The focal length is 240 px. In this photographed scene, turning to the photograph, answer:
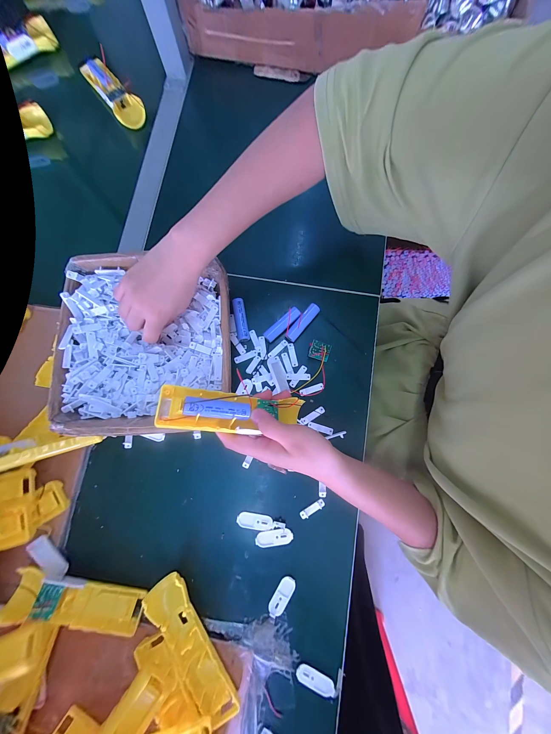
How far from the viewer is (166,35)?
40.6 centimetres

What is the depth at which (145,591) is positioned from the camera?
31.5 centimetres

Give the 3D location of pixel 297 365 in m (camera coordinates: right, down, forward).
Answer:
(0.034, -0.003, 0.365)

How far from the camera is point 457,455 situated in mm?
251

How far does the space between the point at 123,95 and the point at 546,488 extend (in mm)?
790

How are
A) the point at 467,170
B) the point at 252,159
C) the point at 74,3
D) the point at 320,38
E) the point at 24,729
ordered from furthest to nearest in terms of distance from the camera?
the point at 74,3
the point at 320,38
the point at 24,729
the point at 252,159
the point at 467,170

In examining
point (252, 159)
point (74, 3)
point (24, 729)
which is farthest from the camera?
point (74, 3)

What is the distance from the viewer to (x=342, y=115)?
0.710 ft

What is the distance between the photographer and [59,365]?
29.5 cm

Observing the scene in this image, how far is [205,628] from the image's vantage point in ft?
0.991

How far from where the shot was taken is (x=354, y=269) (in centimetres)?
41.9

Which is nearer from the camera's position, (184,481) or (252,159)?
(252,159)

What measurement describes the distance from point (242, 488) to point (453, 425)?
0.918ft

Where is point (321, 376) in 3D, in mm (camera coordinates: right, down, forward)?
(70, 15, 362)

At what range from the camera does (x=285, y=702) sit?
11.79 inches

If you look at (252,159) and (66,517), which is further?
(66,517)

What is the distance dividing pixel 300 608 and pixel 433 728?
1.319 metres

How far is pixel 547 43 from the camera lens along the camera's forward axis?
13.9cm

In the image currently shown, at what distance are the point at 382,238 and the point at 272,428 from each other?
1.078ft

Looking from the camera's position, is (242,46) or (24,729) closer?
(24,729)

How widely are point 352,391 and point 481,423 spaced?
6.18 inches

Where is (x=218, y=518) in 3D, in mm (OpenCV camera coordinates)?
(-80, 214, 334)

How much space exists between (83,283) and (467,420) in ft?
1.602
